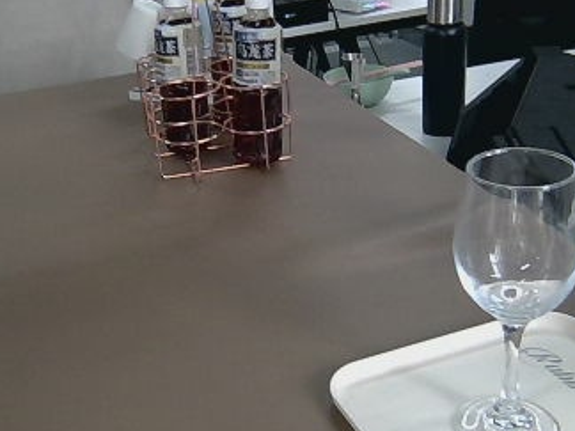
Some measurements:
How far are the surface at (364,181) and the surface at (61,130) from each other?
Just about 66.9 cm.
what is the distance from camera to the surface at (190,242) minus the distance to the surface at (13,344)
That's about 20.1 cm.
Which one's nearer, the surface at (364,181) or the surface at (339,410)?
The surface at (339,410).
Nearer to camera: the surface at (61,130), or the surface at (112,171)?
Looks like the surface at (112,171).
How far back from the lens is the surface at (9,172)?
Around 130.9 cm.
